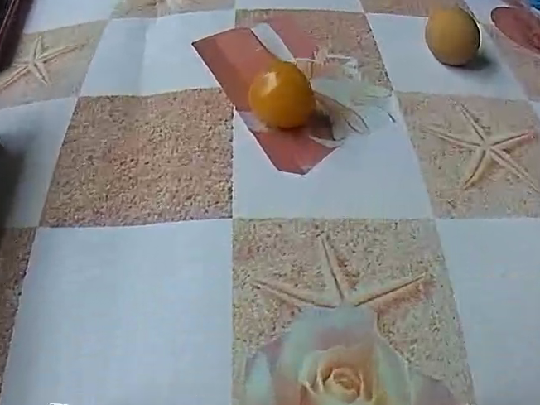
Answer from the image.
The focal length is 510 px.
1. Counting pixel columns from the left edge, does the small yellow-orange fruit at column 281, row 94 sit in a lower-numbered column than the brownish round fruit at column 452, row 34?
yes
2. If the camera photo were rotated 180 degrees, which side of the small yellow-orange fruit at column 281, row 94 would the brownish round fruit at column 452, row 34 appear on: right or left?
left
